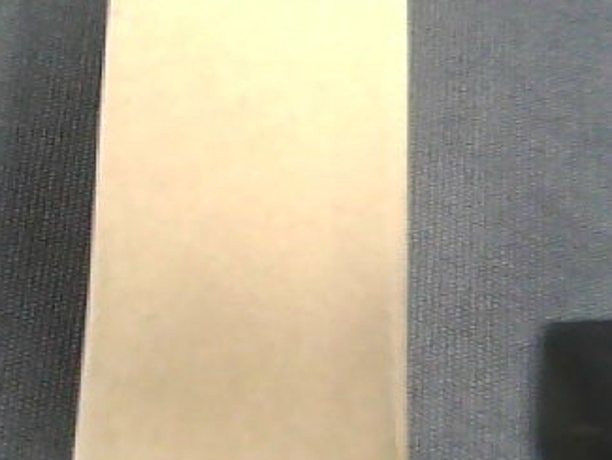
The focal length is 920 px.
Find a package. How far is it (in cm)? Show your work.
Location: (257, 82)
Edges: (98, 156), (405, 156)
Span in the image = 405 - 98 = 307 px
Physical span ≈ 4.6 cm
Distance = focal length · physical span / span in the image = 920 · 4.6 / 307 = 13.8 cm
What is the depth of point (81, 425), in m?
0.128
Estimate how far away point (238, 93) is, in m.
0.138
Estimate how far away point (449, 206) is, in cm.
31.4
